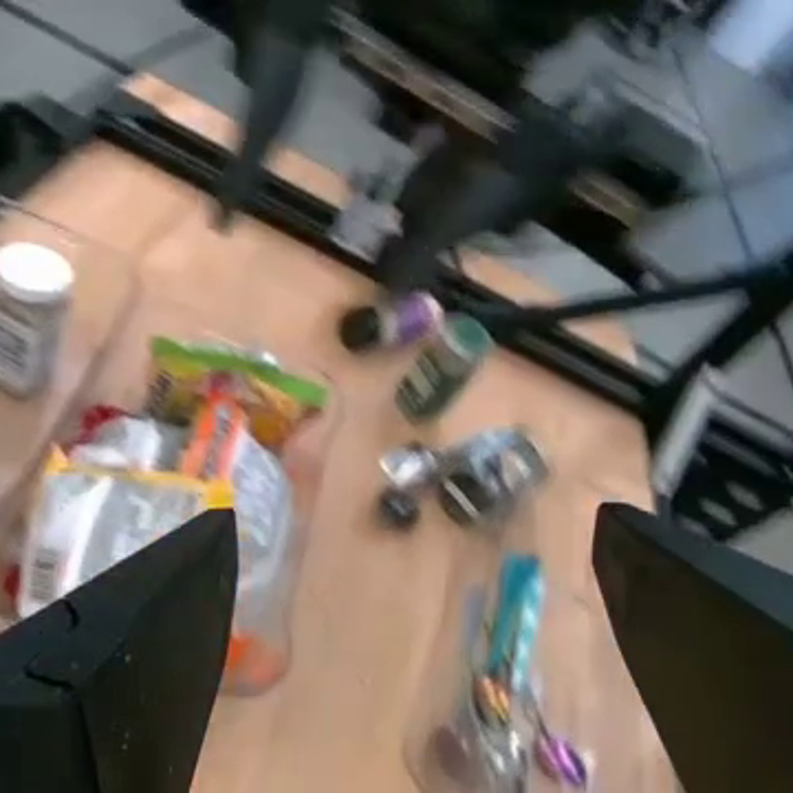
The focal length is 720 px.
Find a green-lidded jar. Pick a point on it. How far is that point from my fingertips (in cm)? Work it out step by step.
Where the fingertips would meet: at (411, 528), depth ≈ 11.0 cm
Green-lidded jar: at (454, 353), depth ≈ 62.9 cm
Ahead = object depth − fingertip depth = 62.9 − 11.0 = 51.9 cm
Right of the fingertips ≈ 8.6 cm
Down from the fingertips ≈ -6.3 cm
Distance = √(ahead² + right² + down²) = √(51.9² + 8.6² + (-6.3)²) = 53.0 cm
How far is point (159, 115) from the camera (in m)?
0.804
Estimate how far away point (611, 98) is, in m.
0.209
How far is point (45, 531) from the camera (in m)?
0.387
